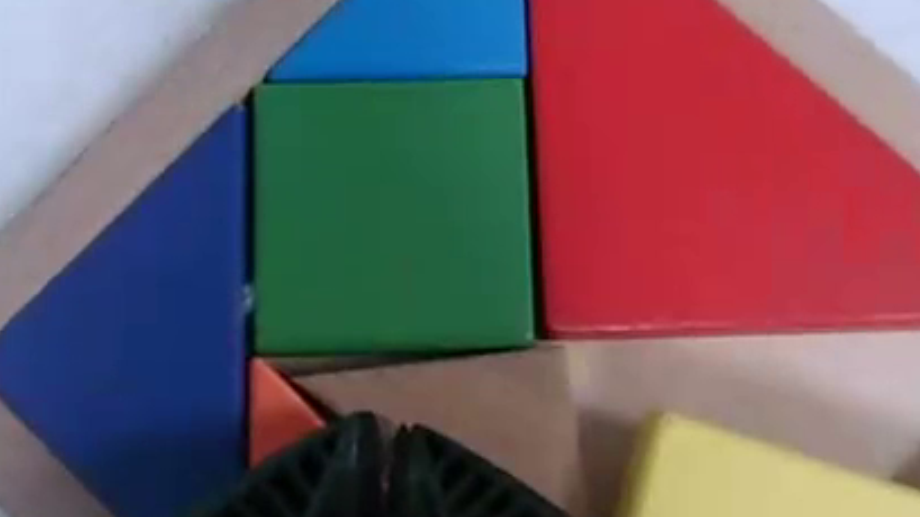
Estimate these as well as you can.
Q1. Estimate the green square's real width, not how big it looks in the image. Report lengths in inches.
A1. Best guess: 1.4 inches.

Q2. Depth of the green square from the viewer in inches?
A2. Estimated at 5.2 inches.

